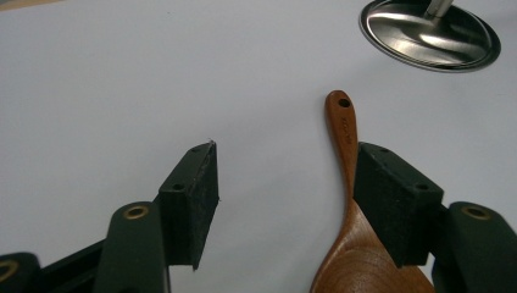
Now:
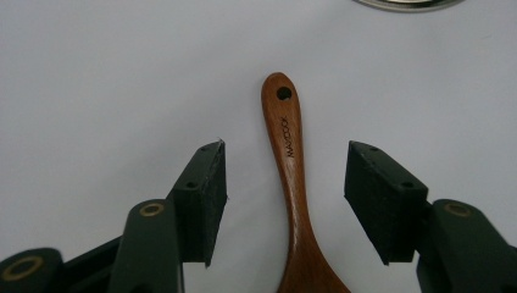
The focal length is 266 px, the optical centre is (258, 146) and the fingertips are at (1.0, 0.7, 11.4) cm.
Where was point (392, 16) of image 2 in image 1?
[424, 72]
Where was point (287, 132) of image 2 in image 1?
[346, 127]
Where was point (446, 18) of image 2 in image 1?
[467, 79]
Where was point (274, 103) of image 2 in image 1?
[337, 107]
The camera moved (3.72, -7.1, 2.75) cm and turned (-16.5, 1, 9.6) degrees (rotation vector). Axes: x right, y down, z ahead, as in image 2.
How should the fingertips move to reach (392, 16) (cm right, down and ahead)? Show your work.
Match in image 1: (424, 72)
Lens distortion: small
With the camera's turn undone = (424, 72) rotated by (16.5, -1, -9.6) degrees = (419, -51)
Disparity in y = -51 - 16 = -67 px
Pixels from centre = -51 - 146 = -197 px
Depth = (focal length * move down - pixels from centre * move ahead) / disparity = (266 * (-7.1) - (-197) * 2.75) / (-67) = (-1888.6 - (-541.75)) / (-67) = -1346.85 / (-67) = 20.1 cm
Right of the camera ~ 10.2 cm
Down from the camera ~ -10.0 cm
From the fingertips = (right, down, depth) - fingertips = (10.2, -10.0, 20.1) - (1.0, 0.7, 11.4) = (9.2, -10.7, 8.7) cm
Would closing now pinch that exact spot? no
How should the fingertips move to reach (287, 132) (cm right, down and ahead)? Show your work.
Match in image 1: (346, 127)
Lens distortion: small
With the camera's turn undone = (346, 127) rotated by (16.5, -1, -9.6) degrees = (336, 31)
Disparity in y = 31 - 132 = -101 px
Pixels from centre = 31 - 146 = -115 px
Depth = (focal length * move down - pixels from centre * move ahead) / disparity = (266 * (-7.1) - (-115) * 2.75) / (-101) = (-1888.6 - (-316.25)) / (-101) = -1572.35 / (-101) = 15.6 cm
Right of the camera = (x - centre x) * depth / focal length = (287 - 258) * 15.6 / 266 = 1.7 cm
Down from the camera = (y - centre y) * depth / focal length = (132 - 146) * 15.6 / 266 = -0.8 cm
From the fingertips = (right, down, depth) - fingertips = (1.7, -0.8, 15.6) - (1.0, 0.7, 11.4) = (0.7, -1.5, 4.2) cm
Would closing now pinch that exact spot? no
